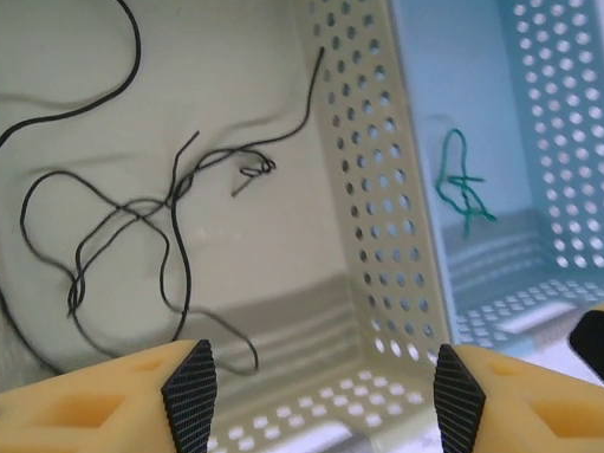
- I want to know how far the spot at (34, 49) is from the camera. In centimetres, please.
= 23.6
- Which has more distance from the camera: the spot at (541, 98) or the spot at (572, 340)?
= spot at (541, 98)
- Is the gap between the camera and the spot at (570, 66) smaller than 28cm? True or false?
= false
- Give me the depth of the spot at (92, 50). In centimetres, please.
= 24.9
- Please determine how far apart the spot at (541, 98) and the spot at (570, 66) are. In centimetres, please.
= 3.3
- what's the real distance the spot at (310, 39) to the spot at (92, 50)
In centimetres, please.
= 13.1
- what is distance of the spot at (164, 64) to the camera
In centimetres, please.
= 26.7
